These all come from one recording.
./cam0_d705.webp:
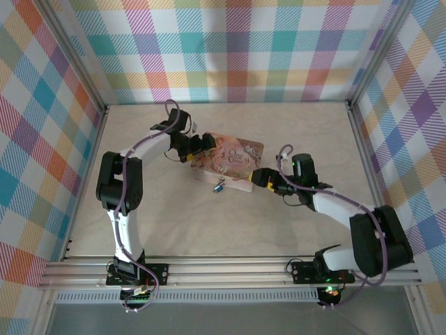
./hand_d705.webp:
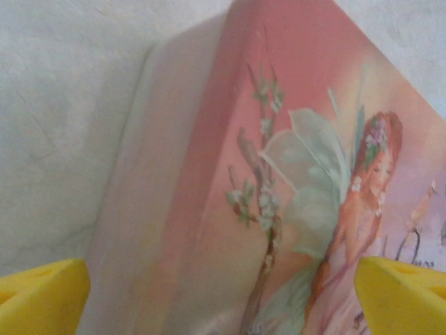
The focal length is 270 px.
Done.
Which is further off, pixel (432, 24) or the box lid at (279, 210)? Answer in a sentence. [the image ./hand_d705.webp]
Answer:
As for pixel (432, 24) and the box lid at (279, 210), the farther away is pixel (432, 24).
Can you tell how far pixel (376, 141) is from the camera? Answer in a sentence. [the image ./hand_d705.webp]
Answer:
The camera depth at pixel (376, 141) is 10.1 centimetres.
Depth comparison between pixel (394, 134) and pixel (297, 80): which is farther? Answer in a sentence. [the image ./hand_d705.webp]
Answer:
Of pixel (394, 134) and pixel (297, 80), the more remote from the camera is pixel (394, 134).
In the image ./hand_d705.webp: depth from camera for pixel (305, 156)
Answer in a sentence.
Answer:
The distance between the lens and pixel (305, 156) is 8.0 centimetres.
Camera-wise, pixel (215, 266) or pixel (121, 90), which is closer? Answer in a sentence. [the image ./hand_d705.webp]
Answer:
Of the two, pixel (215, 266) and pixel (121, 90), the one nearest the camera is pixel (215, 266).
